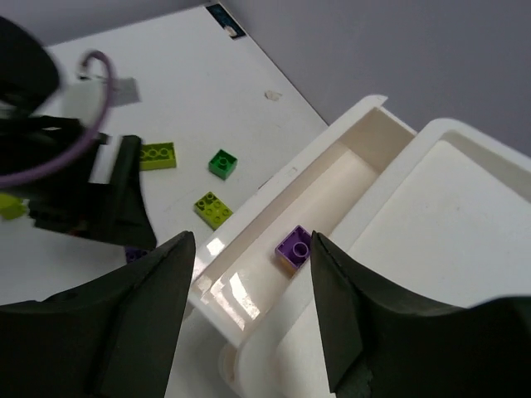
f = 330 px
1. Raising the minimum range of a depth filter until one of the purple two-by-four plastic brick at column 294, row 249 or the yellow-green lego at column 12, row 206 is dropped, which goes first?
the purple two-by-four plastic brick
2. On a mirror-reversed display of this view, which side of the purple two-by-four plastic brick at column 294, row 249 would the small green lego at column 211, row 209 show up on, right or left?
right
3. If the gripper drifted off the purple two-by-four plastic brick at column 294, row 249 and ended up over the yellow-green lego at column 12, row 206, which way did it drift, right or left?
left
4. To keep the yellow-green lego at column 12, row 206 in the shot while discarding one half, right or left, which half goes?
right
